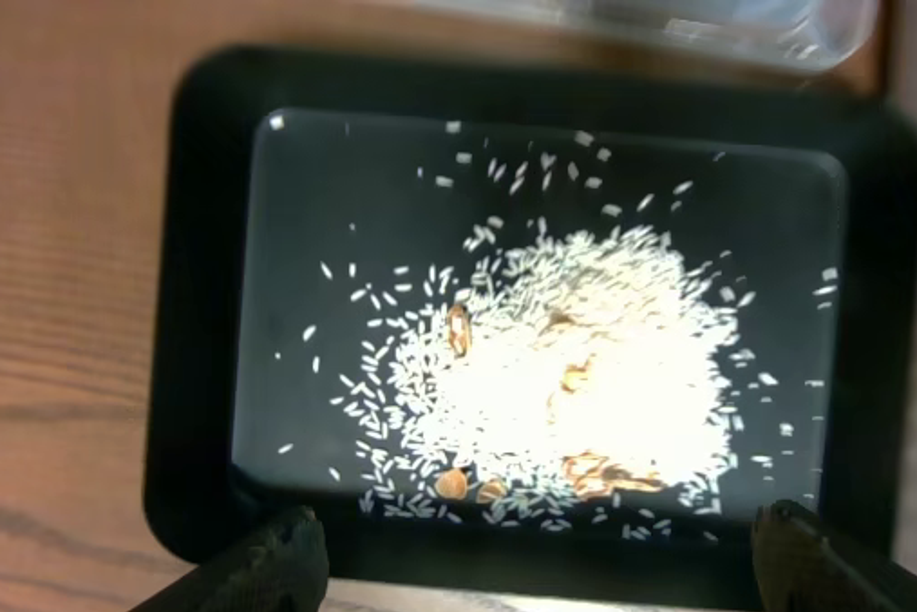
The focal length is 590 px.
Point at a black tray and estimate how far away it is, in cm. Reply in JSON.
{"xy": [310, 129], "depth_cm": 24.3}
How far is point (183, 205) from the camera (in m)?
0.211
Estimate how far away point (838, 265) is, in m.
0.244
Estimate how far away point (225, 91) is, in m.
0.217
